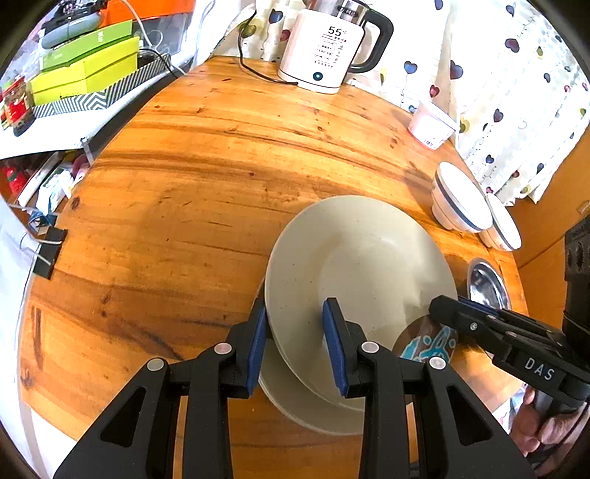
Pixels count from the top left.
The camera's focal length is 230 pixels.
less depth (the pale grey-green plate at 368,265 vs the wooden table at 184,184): The pale grey-green plate
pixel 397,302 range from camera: 146 mm
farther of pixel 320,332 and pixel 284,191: Pixel 284,191
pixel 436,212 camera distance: 265 mm
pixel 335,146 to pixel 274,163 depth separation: 52 mm
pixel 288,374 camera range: 105 mm
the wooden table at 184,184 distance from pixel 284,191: 98 mm
